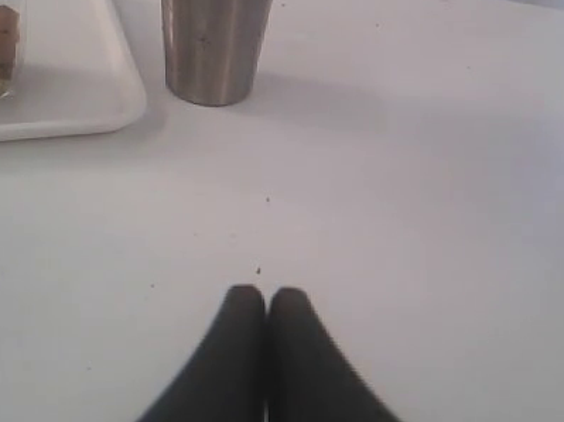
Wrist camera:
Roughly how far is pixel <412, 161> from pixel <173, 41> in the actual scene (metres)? It comes to 0.170 metres.
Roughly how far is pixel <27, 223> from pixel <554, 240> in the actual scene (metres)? It comes to 0.286 metres.
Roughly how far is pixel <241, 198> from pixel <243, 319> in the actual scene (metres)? It comes to 0.291 metres.
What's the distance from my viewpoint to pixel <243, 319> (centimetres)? Pixel <243, 319> sits about 10.3 centimetres away.
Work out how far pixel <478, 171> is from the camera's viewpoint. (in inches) 17.4 inches or so.
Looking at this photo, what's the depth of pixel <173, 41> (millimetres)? 437 millimetres or so.
